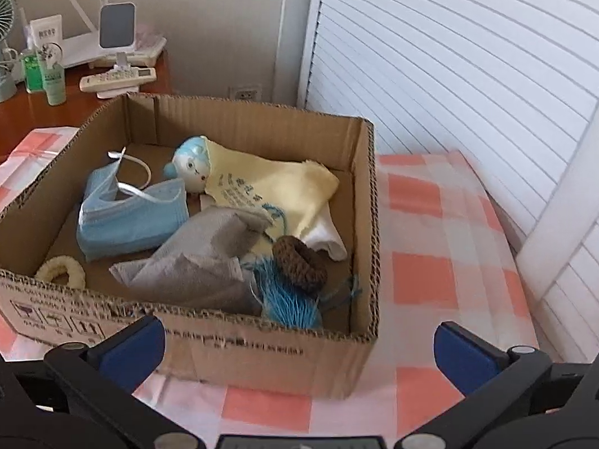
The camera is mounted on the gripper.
Compute the position of the brown hair scrunchie relative to the camera in centimeters. Axis convention: x right, y up, z backward.

(-0.3, -2.3, -25.8)

